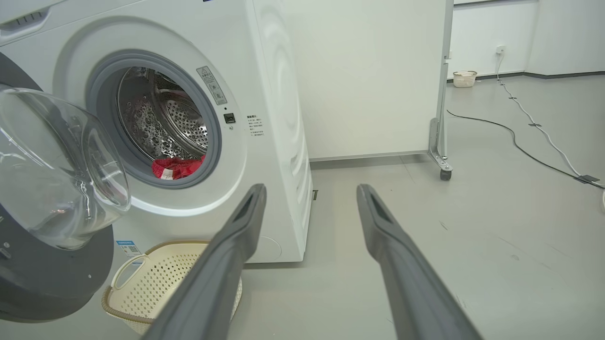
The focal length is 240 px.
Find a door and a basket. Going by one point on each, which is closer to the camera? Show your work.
Door: at (42, 284), depth ≈ 27.0 cm
Basket: at (156, 278), depth ≈ 64.7 cm
Depths: 27.0 < 64.7
Closer: door
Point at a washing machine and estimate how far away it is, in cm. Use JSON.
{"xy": [274, 117], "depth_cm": 49.1}
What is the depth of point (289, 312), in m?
0.584
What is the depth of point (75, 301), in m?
0.316
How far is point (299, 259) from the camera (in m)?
0.683
